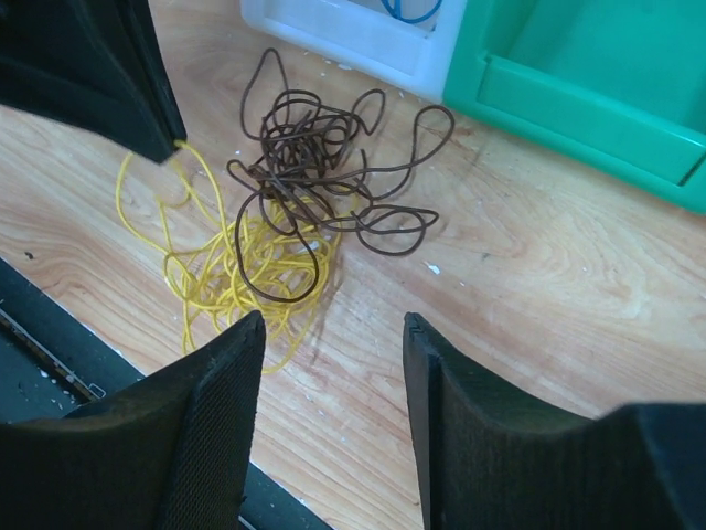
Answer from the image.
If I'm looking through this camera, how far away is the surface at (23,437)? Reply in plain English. Along the camera's viewing axis, the surface at (23,437) is 4.2 cm out.
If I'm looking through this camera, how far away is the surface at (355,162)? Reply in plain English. Along the camera's viewing axis, the surface at (355,162) is 25.8 cm out.
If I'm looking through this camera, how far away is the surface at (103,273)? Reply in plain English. Along the camera's viewing axis, the surface at (103,273) is 29.2 cm out.
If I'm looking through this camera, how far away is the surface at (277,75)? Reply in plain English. Along the camera's viewing axis, the surface at (277,75) is 27.7 cm out.
